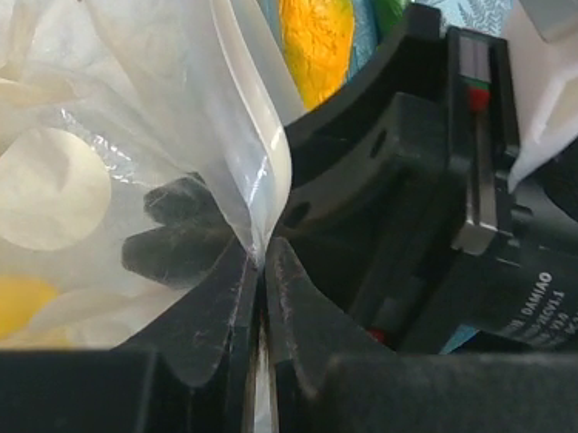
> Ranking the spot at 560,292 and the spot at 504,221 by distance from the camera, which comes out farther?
spot at 560,292
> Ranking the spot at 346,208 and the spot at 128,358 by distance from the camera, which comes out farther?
spot at 346,208
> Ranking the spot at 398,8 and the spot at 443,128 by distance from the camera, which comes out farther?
spot at 398,8
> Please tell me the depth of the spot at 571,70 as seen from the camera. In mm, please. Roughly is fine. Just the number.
121
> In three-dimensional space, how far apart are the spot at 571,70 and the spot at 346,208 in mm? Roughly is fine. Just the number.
56
